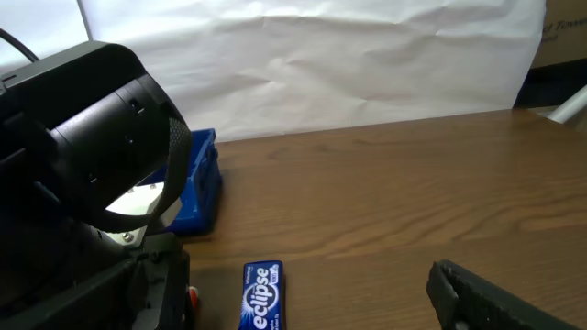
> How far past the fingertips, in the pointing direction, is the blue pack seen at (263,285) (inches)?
4.5in
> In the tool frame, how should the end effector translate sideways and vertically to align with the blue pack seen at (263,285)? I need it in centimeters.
left by 2.8cm and down by 14.9cm
